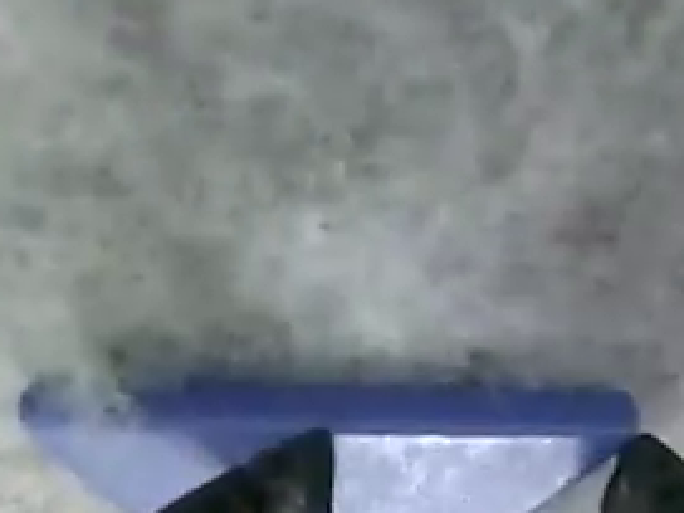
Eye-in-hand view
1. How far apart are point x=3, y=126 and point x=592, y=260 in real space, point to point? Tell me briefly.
The distance is about 2.3 in.
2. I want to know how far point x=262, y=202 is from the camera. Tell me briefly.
The depth is 4.4 in.
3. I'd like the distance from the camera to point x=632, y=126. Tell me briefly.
The depth is 4.1 in.
